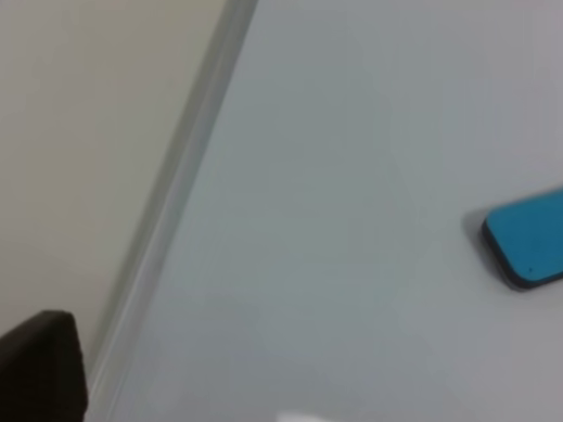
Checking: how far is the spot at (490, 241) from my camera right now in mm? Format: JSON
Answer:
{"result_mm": 397}
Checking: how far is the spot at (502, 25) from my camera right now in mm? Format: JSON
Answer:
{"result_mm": 481}
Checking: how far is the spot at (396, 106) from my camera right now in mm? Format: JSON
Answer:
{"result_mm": 452}
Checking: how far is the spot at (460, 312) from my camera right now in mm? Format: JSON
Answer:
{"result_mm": 377}
